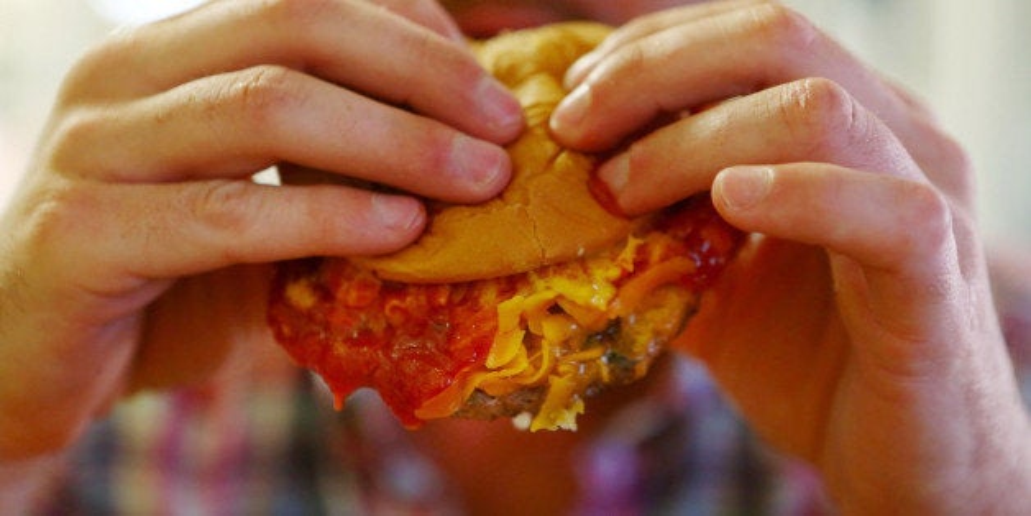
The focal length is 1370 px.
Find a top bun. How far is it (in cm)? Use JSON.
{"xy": [534, 188], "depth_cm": 31.6}
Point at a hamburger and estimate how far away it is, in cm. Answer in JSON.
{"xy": [508, 280], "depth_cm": 31.3}
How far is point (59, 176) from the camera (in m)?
0.333
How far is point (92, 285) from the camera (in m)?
0.332
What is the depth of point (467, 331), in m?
0.309
